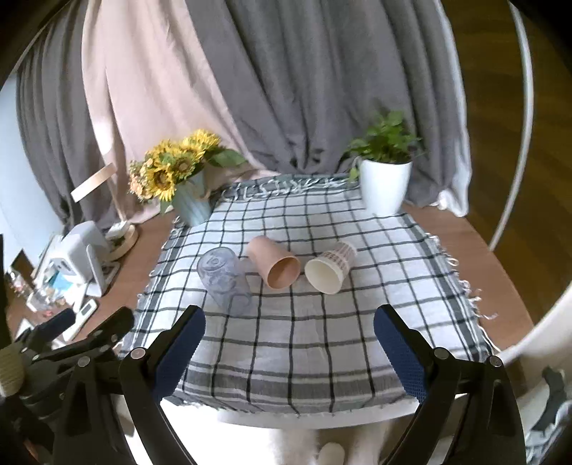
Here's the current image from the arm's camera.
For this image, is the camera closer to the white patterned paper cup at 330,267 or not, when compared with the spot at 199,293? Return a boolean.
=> true
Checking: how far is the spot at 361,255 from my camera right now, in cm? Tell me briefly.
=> Somewhere near 46.0 cm.
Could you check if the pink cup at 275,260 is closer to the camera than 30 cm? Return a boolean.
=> false
